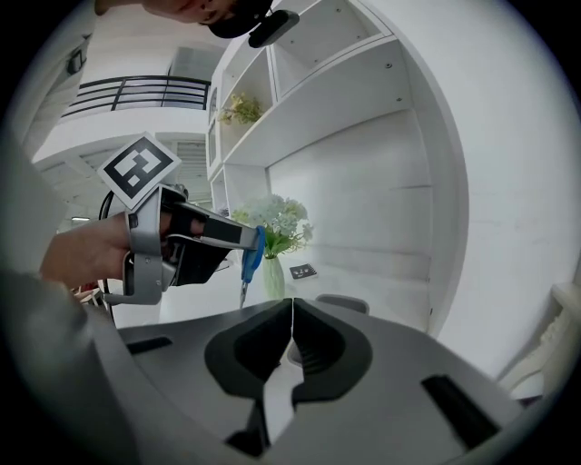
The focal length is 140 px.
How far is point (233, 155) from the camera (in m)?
0.502
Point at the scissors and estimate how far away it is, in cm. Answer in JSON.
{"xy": [250, 258], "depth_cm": 16.4}
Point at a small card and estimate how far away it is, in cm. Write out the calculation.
Location: (303, 271)
Edges: (291, 274), (314, 269)
Size in pixels = sqrt((314 - 291)^2 + (274 - 269)^2) = 24 px
Real size ≈ 8.5 cm
Distance from the camera = focal length * real size / size in pixels = 140 * 8.5 / 24 = 49.6 cm
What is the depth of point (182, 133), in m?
1.388
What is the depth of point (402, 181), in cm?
31.7
